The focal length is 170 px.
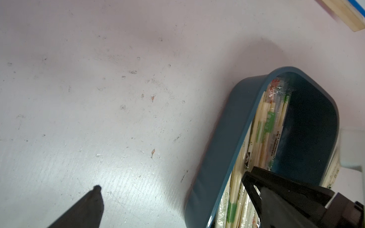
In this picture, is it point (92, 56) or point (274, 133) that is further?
point (274, 133)

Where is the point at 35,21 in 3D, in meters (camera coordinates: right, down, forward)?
(-0.131, -0.078, 0.142)

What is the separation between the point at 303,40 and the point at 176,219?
32.6 centimetres

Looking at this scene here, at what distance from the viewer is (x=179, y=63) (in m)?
0.199

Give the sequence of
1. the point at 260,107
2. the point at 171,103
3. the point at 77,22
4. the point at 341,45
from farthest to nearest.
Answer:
the point at 341,45
the point at 260,107
the point at 171,103
the point at 77,22

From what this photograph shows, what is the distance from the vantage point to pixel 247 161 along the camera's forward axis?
0.235 metres

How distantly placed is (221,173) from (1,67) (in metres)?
0.225

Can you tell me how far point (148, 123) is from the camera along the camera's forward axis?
0.197 metres

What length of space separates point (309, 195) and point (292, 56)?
193 millimetres

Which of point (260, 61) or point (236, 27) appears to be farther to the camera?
point (260, 61)

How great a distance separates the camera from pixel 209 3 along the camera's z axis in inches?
7.94

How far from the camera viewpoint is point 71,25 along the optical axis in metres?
0.153

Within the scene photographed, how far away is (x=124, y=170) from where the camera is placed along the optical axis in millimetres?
195

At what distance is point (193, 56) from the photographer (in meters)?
0.205

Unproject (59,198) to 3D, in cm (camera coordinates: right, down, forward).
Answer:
(-12.8, 8.2, 17.4)

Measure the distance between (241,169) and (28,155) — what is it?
0.794 ft

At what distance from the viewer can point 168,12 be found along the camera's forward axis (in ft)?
0.606

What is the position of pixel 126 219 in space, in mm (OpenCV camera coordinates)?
(-68, 119, 206)

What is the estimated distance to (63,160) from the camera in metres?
0.169

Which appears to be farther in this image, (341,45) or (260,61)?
(341,45)

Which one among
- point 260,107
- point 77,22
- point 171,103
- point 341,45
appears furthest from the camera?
point 341,45

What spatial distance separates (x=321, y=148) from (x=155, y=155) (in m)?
0.241

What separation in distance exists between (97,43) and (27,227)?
18.6cm
